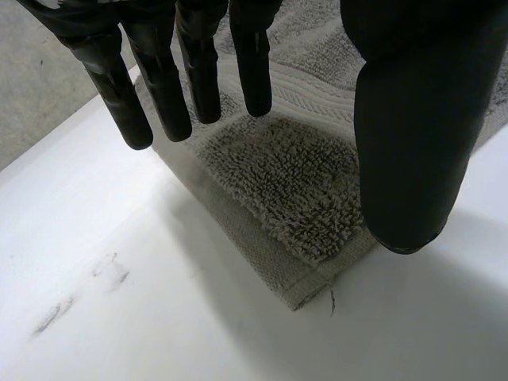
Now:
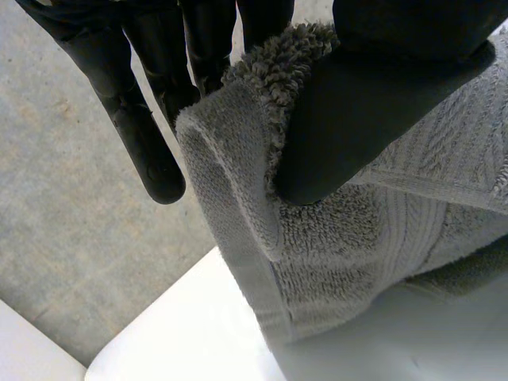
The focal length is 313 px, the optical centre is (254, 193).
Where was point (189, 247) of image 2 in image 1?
[50, 103]
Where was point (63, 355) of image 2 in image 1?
out of view
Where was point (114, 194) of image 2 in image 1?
out of view
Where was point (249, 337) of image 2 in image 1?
[85, 157]
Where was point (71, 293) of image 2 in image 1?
out of view
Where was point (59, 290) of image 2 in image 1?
out of view
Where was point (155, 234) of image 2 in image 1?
[1, 83]
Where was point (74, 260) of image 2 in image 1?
out of view
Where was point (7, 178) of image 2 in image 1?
out of view
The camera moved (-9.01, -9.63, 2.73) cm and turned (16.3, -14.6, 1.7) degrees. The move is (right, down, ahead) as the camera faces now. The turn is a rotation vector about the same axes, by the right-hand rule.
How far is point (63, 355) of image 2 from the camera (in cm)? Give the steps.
Same point in image 1: out of view, so can't triangulate
Estimated depth ~ 59.6 cm
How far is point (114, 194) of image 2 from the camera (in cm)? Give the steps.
Same point in image 1: out of view, so can't triangulate
Estimated depth ~ 62.9 cm
